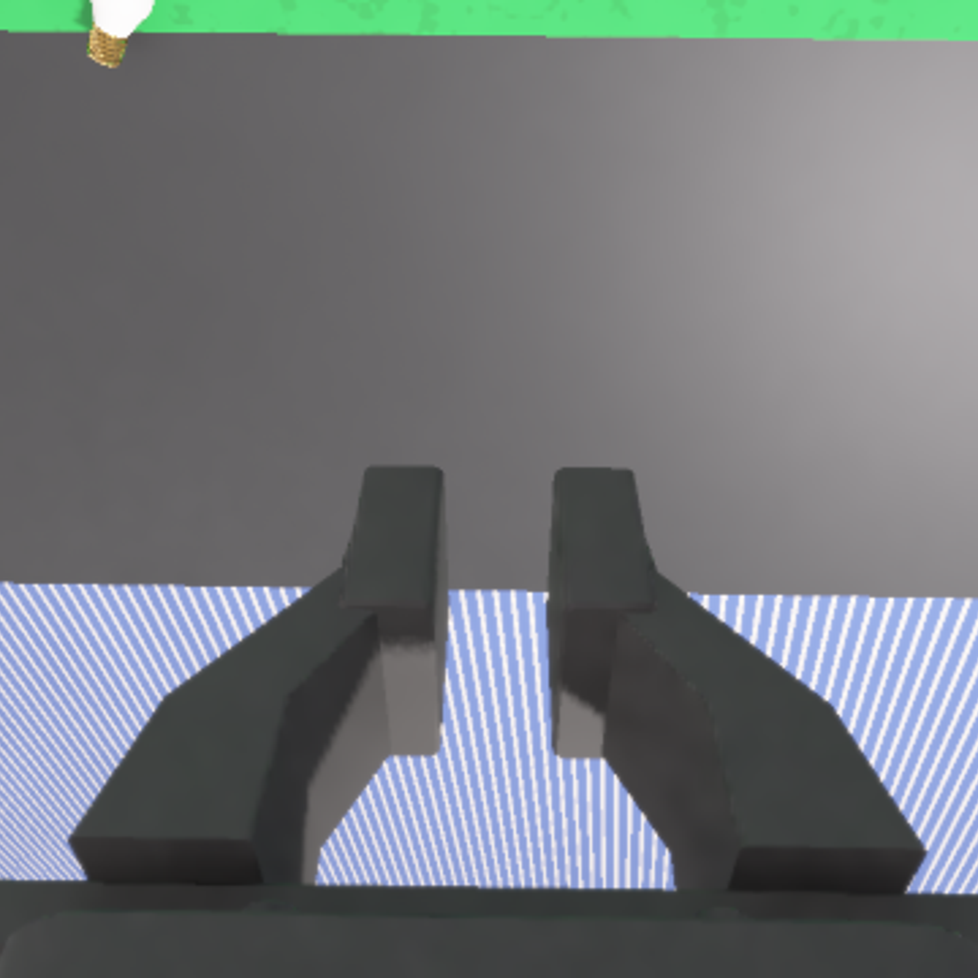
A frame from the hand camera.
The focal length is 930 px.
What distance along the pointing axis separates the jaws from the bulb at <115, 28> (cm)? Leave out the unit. 24.9
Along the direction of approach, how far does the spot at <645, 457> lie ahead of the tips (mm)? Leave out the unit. 264
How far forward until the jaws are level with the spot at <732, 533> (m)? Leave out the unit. 0.264
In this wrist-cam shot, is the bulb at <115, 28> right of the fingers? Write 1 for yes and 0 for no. 0
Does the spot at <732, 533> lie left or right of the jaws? right
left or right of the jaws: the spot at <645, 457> right
